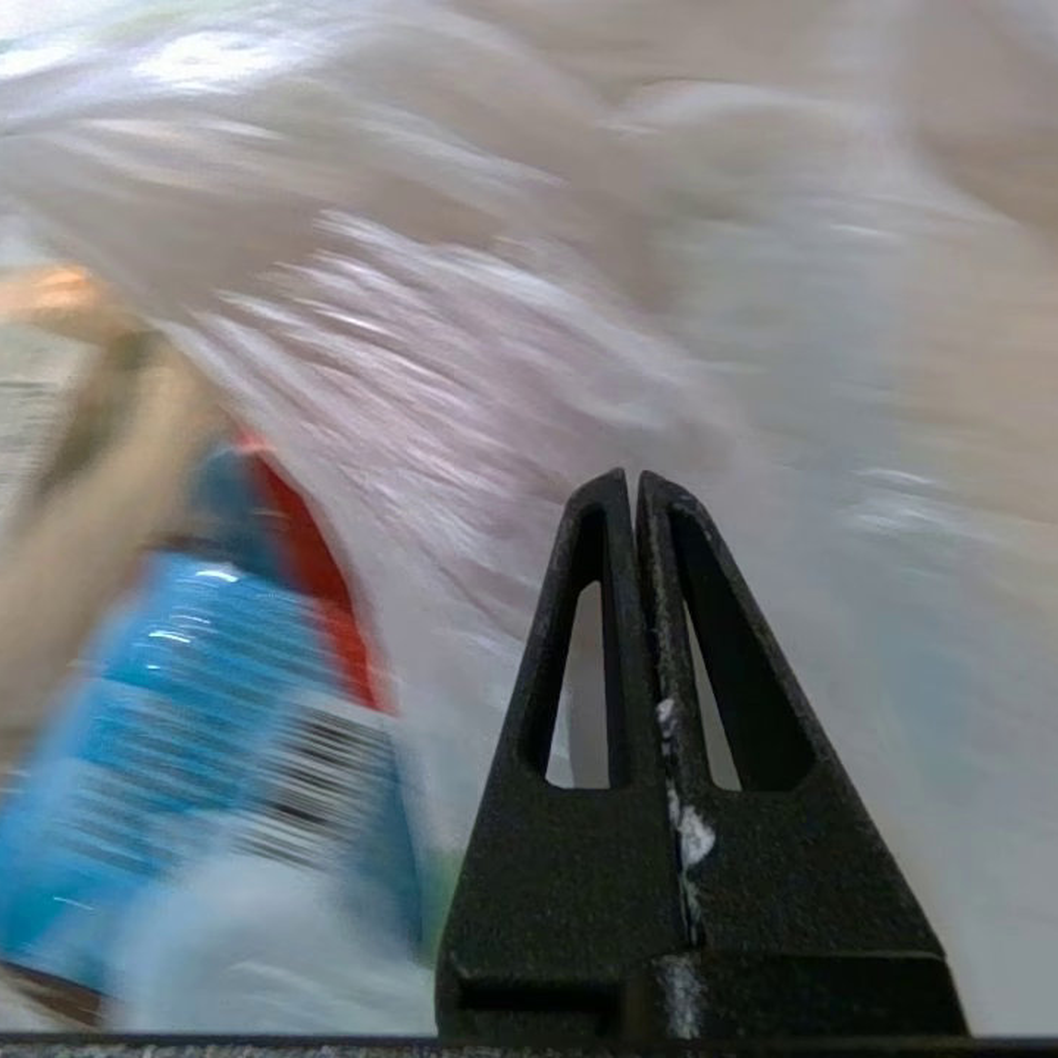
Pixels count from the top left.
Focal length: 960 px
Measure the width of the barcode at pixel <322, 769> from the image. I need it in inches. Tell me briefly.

roughly 0.7 inches

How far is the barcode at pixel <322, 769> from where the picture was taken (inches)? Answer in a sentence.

I'd estimate 6.1 inches.

